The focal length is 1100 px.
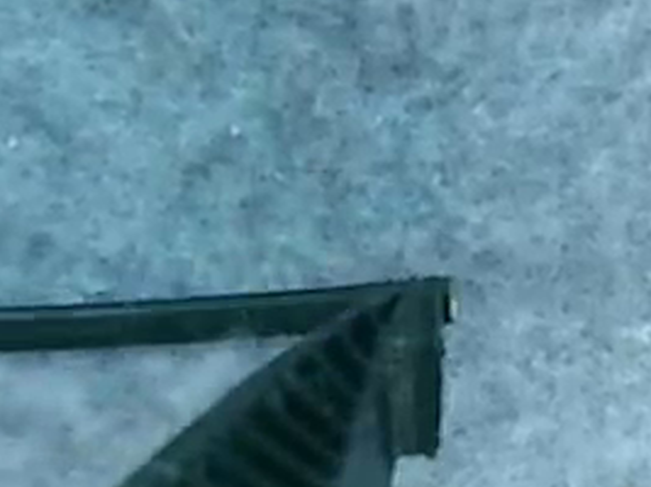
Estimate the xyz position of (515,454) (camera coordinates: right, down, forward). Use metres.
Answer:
(0.023, 0.025, 0.134)

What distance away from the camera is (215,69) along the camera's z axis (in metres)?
0.129

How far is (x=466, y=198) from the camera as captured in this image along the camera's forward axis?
129 millimetres

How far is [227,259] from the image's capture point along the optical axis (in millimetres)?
133

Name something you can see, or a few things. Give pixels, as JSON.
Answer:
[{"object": "black cord", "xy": [42, 320]}]

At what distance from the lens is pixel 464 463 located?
0.443ft

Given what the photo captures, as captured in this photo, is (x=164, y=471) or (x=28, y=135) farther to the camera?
(x=28, y=135)

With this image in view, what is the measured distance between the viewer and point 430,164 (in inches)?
5.05

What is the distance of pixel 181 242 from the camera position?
134 millimetres

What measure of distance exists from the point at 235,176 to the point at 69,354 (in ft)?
0.093

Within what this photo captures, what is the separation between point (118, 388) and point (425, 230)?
40 mm

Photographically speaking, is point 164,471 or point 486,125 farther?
point 486,125

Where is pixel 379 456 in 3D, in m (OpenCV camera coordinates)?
(0.005, 0.020, 0.109)

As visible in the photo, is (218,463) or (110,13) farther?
(110,13)

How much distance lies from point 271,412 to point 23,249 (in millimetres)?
45

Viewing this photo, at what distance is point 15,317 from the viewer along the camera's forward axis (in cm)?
13.8

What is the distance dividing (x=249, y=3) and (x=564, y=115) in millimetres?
38

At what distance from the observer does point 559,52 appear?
12.4 cm
